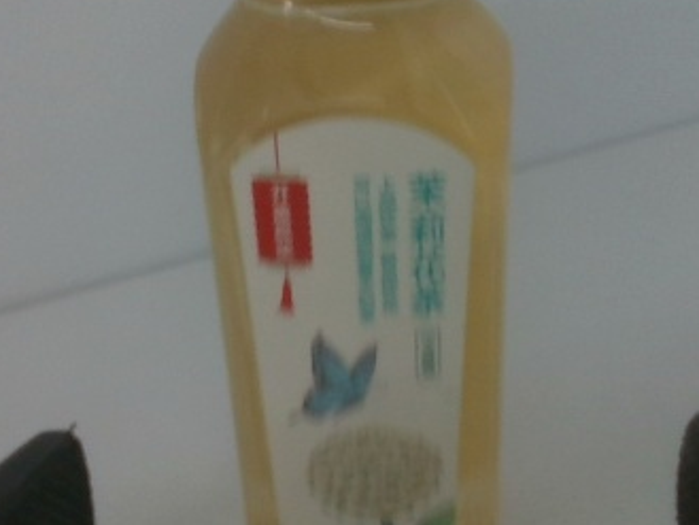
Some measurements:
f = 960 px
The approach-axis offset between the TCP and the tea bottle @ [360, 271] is 6.4 centimeters.
